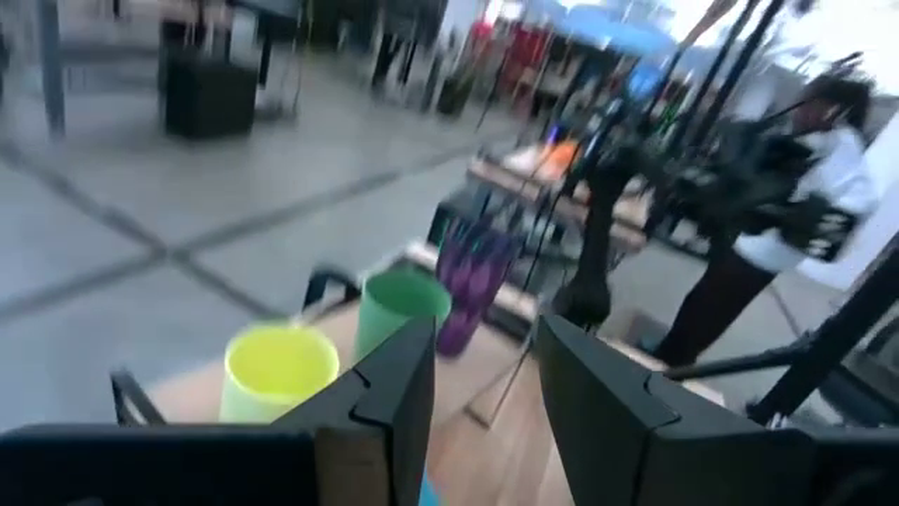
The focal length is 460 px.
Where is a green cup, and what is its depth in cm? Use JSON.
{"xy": [403, 295], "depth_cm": 46.4}
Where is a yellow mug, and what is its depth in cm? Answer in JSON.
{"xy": [283, 360], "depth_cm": 39.4}
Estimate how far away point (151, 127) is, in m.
3.47
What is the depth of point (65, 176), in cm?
256.7
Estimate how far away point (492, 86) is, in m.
5.13
